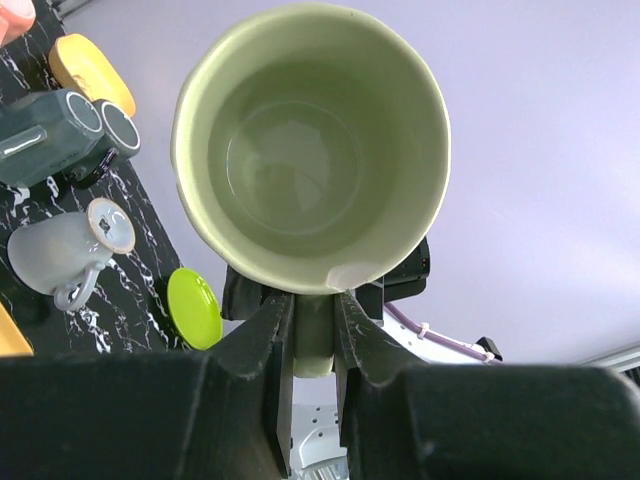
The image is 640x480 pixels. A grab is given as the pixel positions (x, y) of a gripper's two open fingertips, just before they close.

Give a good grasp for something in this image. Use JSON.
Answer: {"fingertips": [[55, 209], [116, 268]]}

